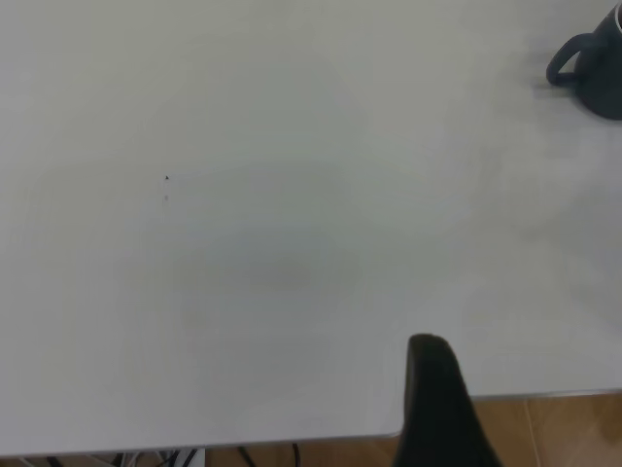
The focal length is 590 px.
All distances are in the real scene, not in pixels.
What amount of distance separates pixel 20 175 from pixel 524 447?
54.49 inches

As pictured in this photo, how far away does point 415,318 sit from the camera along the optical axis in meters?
0.488

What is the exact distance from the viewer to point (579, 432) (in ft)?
5.047

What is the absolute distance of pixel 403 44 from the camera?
0.620 m

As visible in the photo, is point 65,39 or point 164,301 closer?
point 164,301

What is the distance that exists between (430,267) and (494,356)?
89 mm

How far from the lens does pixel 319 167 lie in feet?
1.812

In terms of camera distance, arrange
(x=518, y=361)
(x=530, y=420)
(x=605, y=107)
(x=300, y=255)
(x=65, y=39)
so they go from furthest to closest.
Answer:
1. (x=530, y=420)
2. (x=65, y=39)
3. (x=605, y=107)
4. (x=300, y=255)
5. (x=518, y=361)

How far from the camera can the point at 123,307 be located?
19.27 inches

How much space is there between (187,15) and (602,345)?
51.0 centimetres

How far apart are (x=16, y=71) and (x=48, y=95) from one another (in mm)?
48

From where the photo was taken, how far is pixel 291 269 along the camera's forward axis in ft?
1.661

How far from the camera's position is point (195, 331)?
481 millimetres

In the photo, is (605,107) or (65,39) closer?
(605,107)

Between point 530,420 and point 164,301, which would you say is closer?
point 164,301

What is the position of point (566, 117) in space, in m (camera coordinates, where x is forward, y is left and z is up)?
(0.582, -0.240, 0.120)

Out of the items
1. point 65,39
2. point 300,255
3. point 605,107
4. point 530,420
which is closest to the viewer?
point 300,255

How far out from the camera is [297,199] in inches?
21.13

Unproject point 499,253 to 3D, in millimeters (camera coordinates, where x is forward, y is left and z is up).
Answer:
(516, -156, -11)

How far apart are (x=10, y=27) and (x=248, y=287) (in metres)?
0.388

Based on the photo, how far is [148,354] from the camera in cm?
47.2

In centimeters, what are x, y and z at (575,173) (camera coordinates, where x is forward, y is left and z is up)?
(55.3, -23.8, 6.2)

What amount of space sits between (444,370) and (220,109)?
0.510 metres
